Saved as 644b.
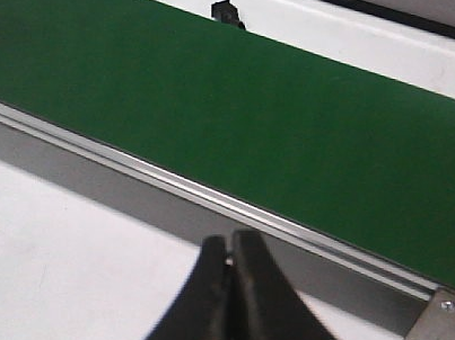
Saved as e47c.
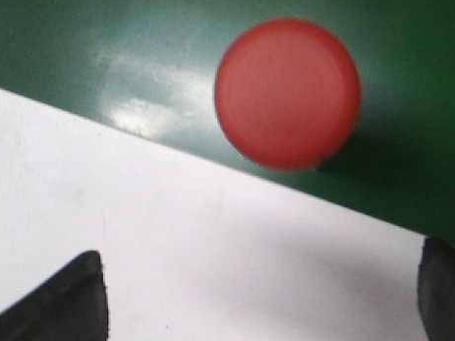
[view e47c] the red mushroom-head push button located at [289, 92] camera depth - 8.5 cm
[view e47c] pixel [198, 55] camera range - 20.2 cm
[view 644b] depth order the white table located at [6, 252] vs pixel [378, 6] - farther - Pixel [378, 6]
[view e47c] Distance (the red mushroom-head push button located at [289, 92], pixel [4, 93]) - 25.2 cm
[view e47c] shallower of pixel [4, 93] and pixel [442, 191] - Pixel [442, 191]
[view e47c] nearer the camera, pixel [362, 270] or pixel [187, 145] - Pixel [187, 145]
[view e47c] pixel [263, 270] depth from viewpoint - 26.6 cm
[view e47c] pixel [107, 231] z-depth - 28.5 cm
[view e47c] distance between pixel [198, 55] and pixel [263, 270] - 12.5 cm
